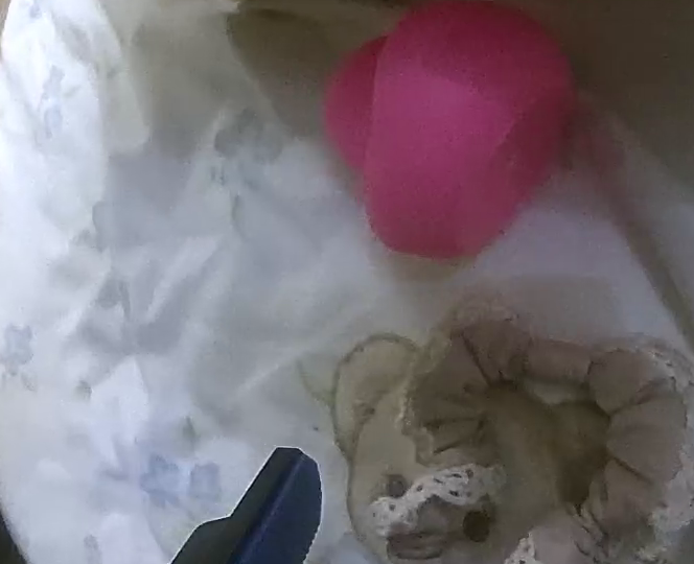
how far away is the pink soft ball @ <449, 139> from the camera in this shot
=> It's 8.9 cm away.
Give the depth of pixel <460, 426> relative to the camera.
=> Maybe 11.3 cm.
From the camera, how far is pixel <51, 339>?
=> Close to 21.9 cm.
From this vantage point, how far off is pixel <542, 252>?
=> It's 11.4 cm away.
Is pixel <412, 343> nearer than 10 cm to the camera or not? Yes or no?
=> No
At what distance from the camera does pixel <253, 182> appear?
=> I'd estimate 15.8 cm.
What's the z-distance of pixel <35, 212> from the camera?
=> Maybe 23.1 cm.
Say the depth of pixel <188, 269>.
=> The depth is 17.1 cm.
